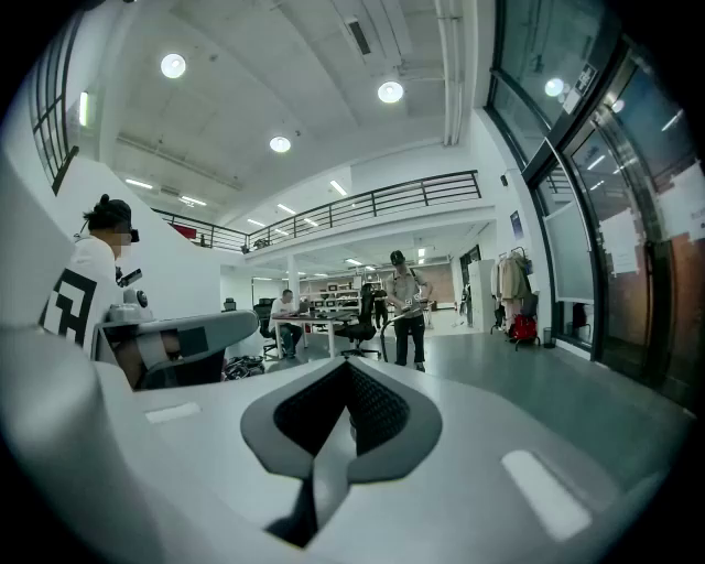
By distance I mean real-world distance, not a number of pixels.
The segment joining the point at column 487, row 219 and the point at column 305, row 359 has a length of 4.12 meters.
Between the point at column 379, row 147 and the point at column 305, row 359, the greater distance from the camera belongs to the point at column 379, row 147.
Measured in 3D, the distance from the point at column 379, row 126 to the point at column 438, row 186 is 2.33 meters.
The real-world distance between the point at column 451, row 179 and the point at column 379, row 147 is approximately 1.93 meters.
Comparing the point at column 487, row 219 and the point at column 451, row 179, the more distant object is the point at column 451, row 179.
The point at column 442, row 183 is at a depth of 3.01 meters.
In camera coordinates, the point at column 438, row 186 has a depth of 3.07 meters.
